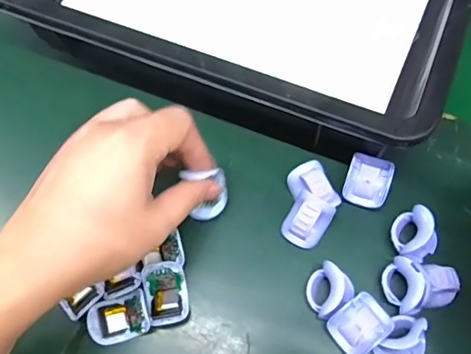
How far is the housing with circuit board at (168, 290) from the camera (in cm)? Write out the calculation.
Edge pixels: (160, 262), (173, 325)
True size ≈ 4.6 cm
Size in pixels = √((173 - 160)² + (325 - 262)²) = 64 px
Focal length ≈ 480 px
Depth = focal length · true size / size in pixels = 480 · 4.6 / 64 = 34.5 cm
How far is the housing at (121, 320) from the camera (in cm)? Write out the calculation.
Edge pixels: (87, 330), (146, 308)
True size ≈ 4.4 cm
Size in pixels = √((146 - 87)² + (330 - 308)²) = 63 px
Depth = focal length · true size / size in pixels = 480 · 4.4 / 63 = 33.5 cm
